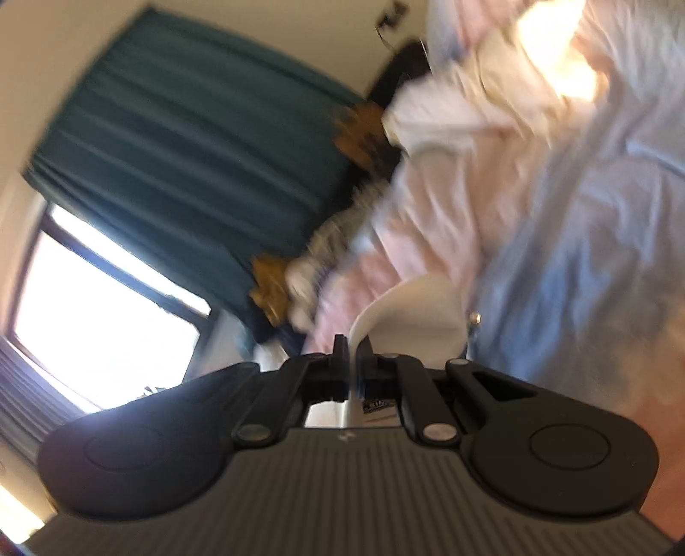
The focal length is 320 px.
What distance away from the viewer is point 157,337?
1.60 meters

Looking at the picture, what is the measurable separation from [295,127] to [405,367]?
185.4 cm

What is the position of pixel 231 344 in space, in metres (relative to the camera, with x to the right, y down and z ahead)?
(-0.604, 0.399, 1.544)

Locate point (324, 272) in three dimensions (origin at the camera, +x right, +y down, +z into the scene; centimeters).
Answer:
(-8.2, 1.8, 109.7)

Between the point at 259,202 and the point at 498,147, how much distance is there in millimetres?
1401

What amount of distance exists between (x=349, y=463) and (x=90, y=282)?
211.9cm

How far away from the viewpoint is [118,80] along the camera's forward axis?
4.329 ft

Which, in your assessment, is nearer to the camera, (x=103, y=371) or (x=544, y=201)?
(x=544, y=201)

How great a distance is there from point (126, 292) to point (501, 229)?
1933mm

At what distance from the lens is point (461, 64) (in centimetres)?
41.2

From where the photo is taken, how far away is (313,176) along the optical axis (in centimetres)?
171.0

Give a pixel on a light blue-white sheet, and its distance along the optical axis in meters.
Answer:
(577,256), 0.209 meters

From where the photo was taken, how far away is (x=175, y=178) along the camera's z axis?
1.45 m

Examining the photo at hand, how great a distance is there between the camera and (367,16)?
3.821 feet

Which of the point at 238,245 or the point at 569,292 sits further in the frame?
the point at 238,245

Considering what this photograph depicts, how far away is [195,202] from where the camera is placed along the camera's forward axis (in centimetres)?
148.0

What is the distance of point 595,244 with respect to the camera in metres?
0.20

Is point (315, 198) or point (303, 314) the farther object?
point (315, 198)
